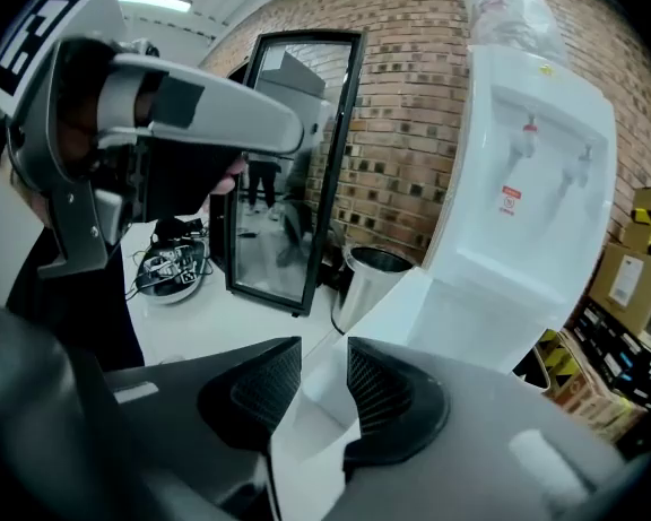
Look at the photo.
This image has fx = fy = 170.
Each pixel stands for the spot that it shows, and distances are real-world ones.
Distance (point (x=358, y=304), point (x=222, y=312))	51 centimeters
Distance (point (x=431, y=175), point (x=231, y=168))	68 centimeters
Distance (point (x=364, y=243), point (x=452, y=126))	60 centimeters
